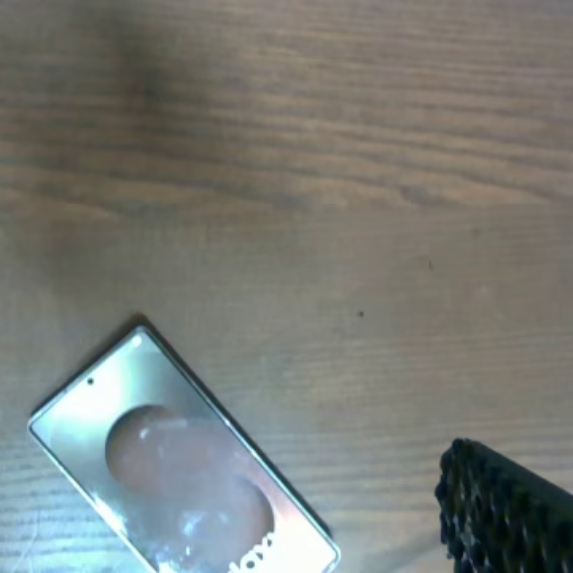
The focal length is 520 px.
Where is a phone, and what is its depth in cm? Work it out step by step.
Location: (134, 430)
Opposite edges: (123, 540), (244, 436)
Span in pixels = √((244 − 123)² + (540 − 436)²) = 160 px
Real span ≈ 7.9 cm
Depth = focal length × real span / span in pixels = 520 × 7.9 / 160 = 25.7 cm
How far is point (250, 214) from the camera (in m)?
0.290
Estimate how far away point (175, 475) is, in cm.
26.1
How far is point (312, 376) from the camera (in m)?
0.286
